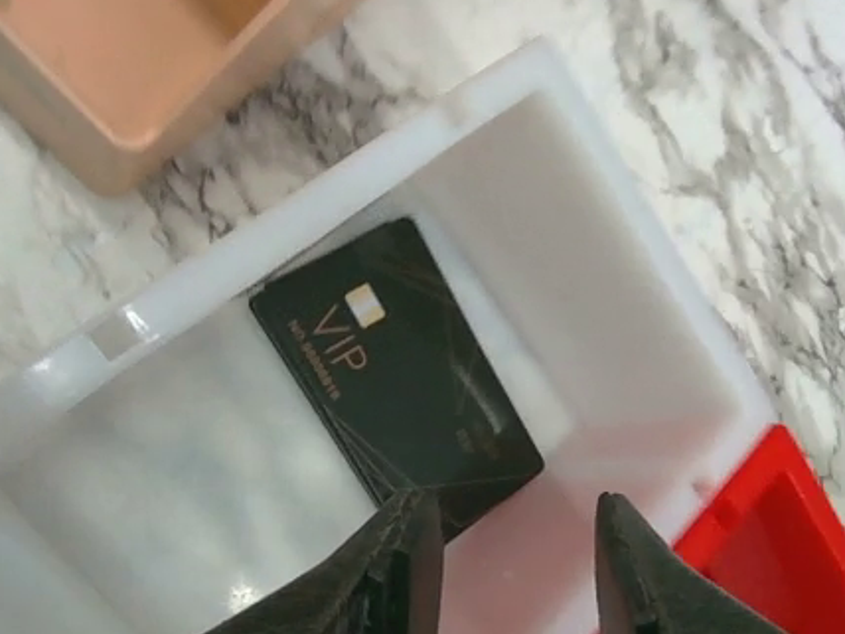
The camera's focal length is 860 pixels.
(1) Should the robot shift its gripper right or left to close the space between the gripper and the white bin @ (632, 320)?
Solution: right
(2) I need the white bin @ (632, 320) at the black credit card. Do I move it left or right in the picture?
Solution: left
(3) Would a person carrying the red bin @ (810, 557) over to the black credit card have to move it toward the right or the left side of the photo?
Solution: left
